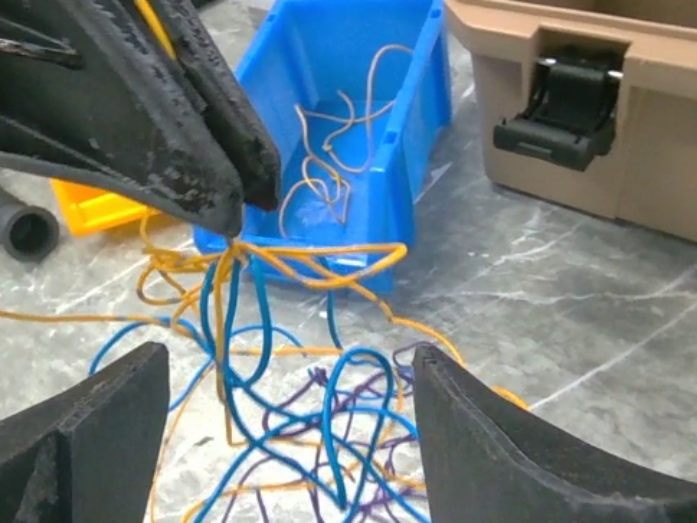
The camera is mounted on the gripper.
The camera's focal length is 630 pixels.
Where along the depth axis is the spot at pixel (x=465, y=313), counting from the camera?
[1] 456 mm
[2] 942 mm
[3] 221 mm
[1] 456 mm
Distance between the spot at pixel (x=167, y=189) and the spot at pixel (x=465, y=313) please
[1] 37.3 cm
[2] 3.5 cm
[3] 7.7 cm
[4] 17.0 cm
[1] 37.3 cm
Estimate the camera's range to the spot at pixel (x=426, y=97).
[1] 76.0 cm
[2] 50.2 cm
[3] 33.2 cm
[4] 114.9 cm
[2] 50.2 cm
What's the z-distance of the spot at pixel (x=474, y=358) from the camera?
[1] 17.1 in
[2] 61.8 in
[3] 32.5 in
[1] 17.1 in
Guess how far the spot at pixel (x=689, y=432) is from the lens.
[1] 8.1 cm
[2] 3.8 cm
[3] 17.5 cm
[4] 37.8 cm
[4] 37.8 cm
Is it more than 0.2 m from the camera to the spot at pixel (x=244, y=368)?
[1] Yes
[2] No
[1] Yes
